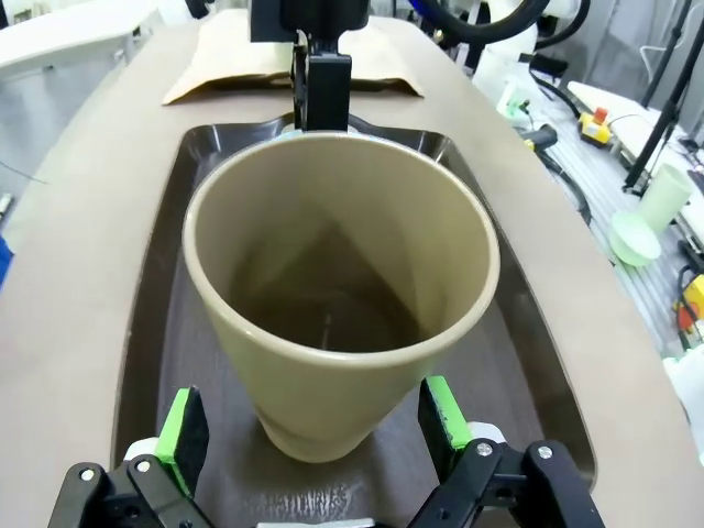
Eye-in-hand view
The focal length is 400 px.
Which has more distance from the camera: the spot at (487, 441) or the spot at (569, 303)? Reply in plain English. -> Probably the spot at (569, 303).
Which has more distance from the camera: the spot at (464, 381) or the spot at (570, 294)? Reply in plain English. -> Probably the spot at (570, 294).
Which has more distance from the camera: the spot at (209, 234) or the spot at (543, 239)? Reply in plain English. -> Probably the spot at (543, 239).
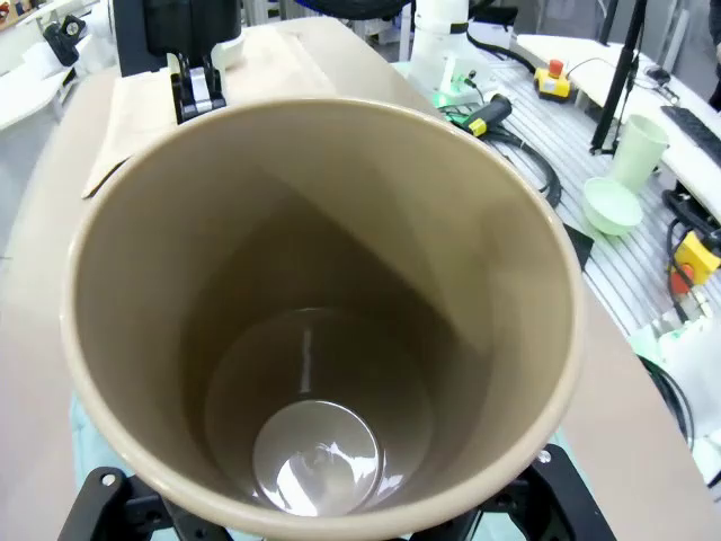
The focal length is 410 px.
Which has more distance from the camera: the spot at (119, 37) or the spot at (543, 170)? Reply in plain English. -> Probably the spot at (543, 170).
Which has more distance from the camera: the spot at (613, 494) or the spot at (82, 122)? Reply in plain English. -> Probably the spot at (82, 122).
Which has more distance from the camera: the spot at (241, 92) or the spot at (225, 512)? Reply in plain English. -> Probably the spot at (241, 92).
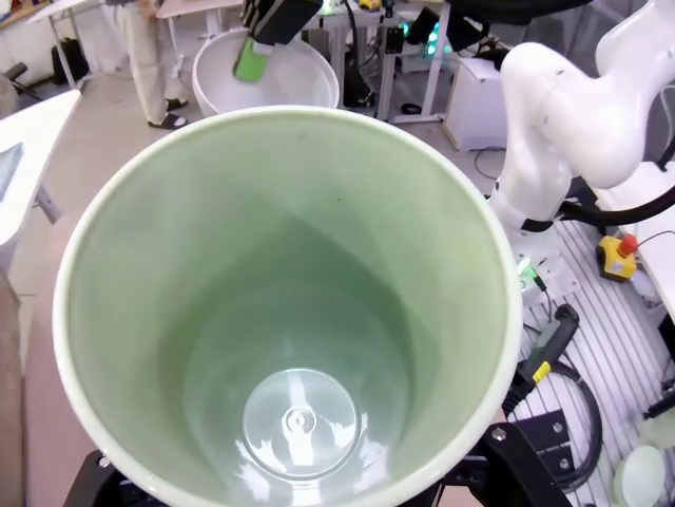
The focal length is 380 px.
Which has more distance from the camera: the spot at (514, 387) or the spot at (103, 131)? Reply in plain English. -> Probably the spot at (103, 131).
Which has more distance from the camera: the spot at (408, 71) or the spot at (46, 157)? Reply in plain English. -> Probably the spot at (408, 71).
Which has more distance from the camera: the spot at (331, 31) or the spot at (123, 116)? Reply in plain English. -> Probably the spot at (123, 116).
